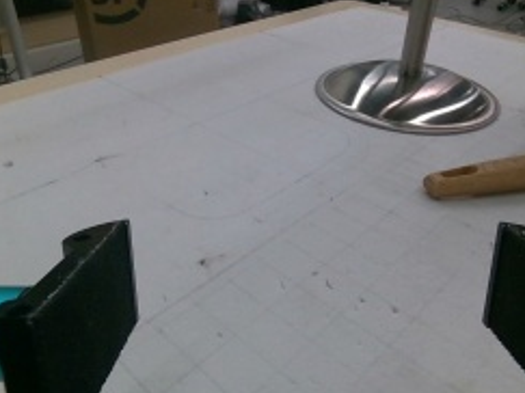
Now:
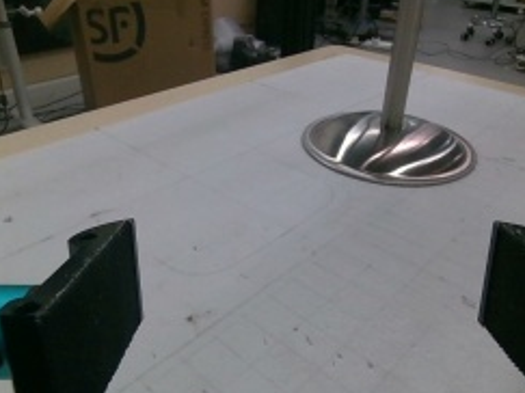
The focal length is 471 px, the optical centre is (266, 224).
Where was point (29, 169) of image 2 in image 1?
[29, 115]
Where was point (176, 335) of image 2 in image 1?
[188, 278]
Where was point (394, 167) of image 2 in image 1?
[414, 115]
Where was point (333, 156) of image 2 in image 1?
[349, 104]
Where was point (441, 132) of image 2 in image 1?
[462, 81]
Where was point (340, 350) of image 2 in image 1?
[362, 295]
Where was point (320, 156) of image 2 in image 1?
[335, 104]
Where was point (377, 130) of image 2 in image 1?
[394, 78]
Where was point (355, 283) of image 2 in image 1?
[376, 229]
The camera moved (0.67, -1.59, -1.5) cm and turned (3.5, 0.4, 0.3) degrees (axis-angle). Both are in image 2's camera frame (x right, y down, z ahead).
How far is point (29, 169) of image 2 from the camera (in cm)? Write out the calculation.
Match in image 1: (29, 115)
Lens distortion: small
Corrected for the turn = (29, 115) rotated by (-3.5, -0.4, -0.3) degrees = (27, 146)
Parallax in y = 146 − 169 = -23 px
Pixels from centre = 146 − 224 = -78 px
Depth = (focal length × move down − pixels from centre × move ahead) ÷ parallax = (471 × (-1.59) − (-78) × (-1.5)) ÷ (-23) = (-748.89 − 117) ÷ (-23) = -865.89 ÷ (-23) = 37.6 cm
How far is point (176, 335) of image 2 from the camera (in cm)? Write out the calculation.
Match in image 1: (188, 278)
Lens distortion: small
Corrected for the turn = (188, 278) rotated by (-3.5, -0.4, -0.3) degrees = (184, 308)
Parallax in y = 308 − 335 = -27 px
Pixels from centre = 308 − 224 = 84 px
Depth = (focal length × move down − pixels from centre × move ahead) ÷ parallax = (471 × (-1.59) − 84 × (-1.5)) ÷ (-27) = (-748.89 − (-126)) ÷ (-27) = -622.89 ÷ (-27) = 23.1 cm
